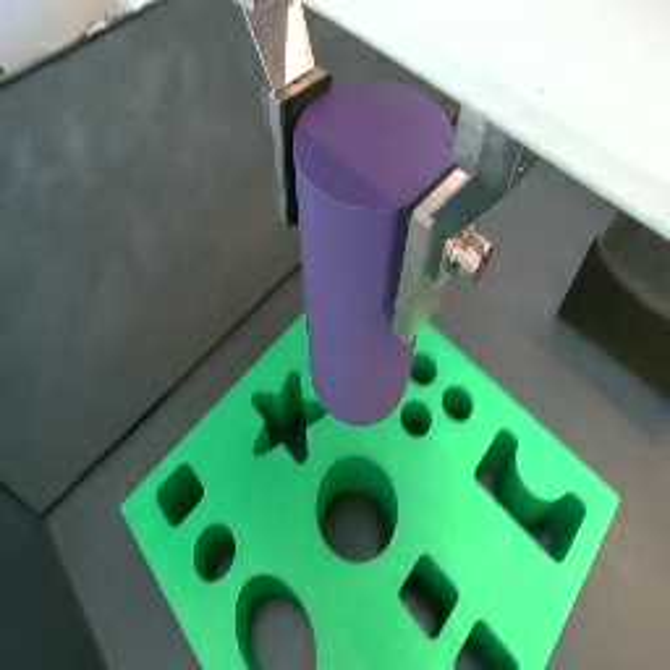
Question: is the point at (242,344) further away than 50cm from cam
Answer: no

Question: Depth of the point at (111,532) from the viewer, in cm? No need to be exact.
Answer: Roughly 31cm from the viewpoint.

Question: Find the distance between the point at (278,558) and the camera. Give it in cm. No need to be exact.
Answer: 25cm, roughly.

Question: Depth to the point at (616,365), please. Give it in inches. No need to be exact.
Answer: Approximately 14in.

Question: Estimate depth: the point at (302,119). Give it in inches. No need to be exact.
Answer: Depth: 5in.

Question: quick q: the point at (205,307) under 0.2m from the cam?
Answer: no

